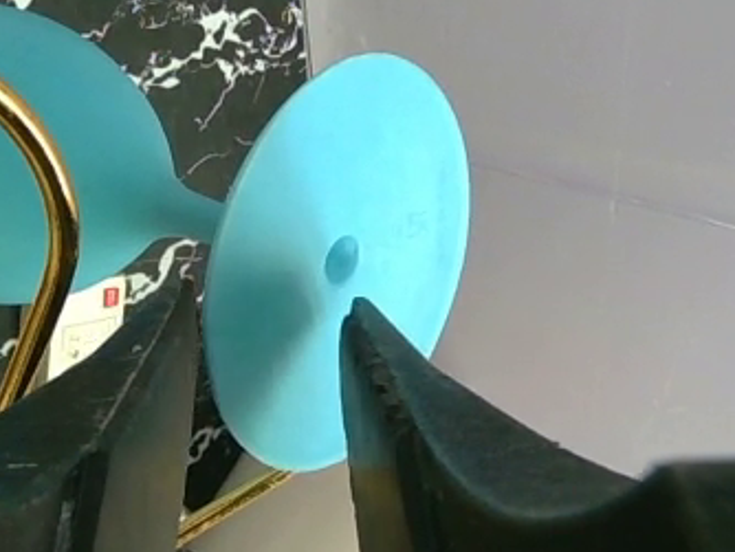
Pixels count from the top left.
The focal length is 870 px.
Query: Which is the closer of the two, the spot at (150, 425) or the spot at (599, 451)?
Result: The spot at (150, 425)
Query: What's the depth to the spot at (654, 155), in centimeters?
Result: 58.4 cm
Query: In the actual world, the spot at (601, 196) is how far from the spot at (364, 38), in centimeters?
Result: 21.2 cm
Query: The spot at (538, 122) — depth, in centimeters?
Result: 61.7 cm
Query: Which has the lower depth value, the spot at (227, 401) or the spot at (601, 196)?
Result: The spot at (227, 401)
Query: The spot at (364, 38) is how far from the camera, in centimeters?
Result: 65.9 cm
